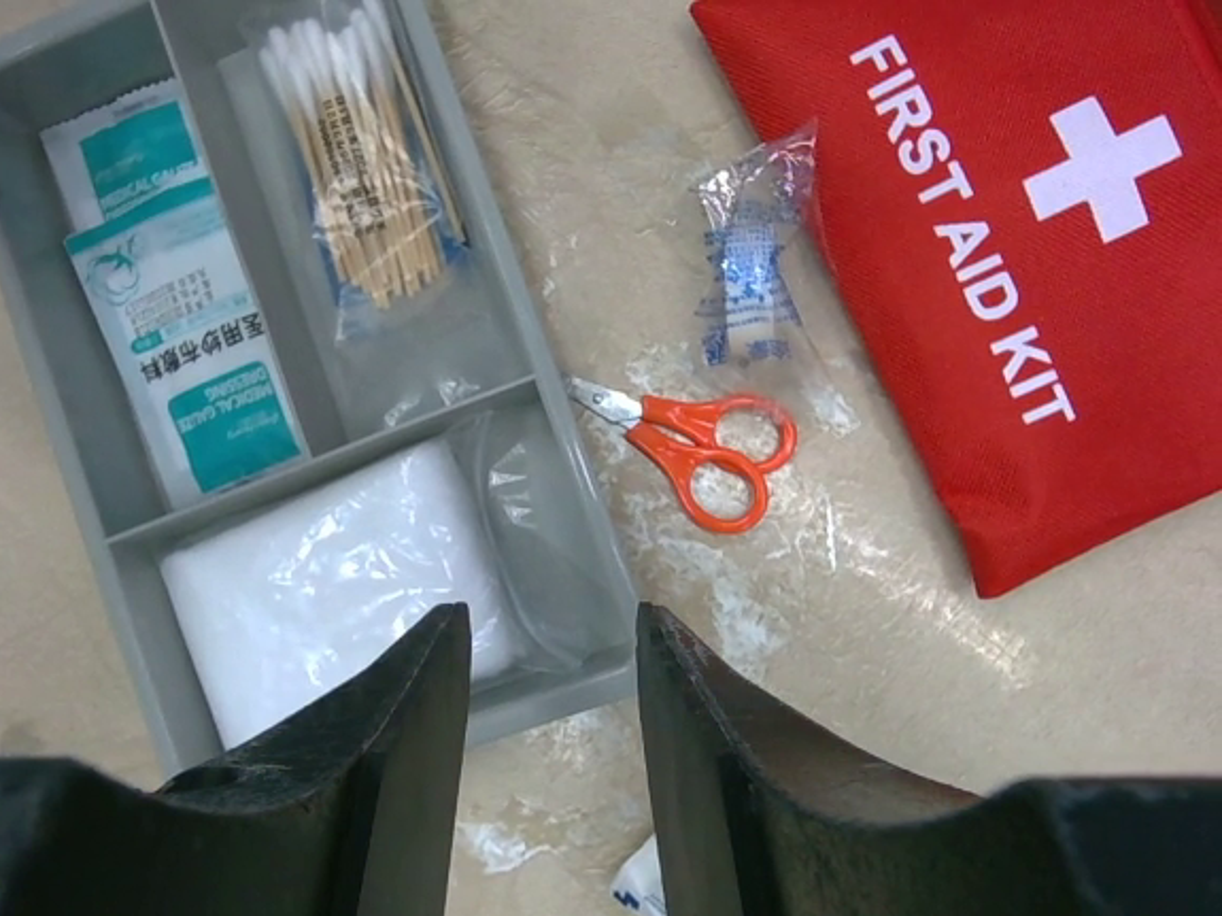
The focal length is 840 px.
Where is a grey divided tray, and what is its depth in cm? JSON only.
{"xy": [90, 54], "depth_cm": 24.3}
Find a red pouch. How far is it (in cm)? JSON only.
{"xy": [1021, 149], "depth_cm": 21.5}
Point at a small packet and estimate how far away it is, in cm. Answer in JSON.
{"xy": [166, 287], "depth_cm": 25.7}
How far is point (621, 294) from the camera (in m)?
0.25
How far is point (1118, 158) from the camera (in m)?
0.21
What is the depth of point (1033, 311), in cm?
21.7
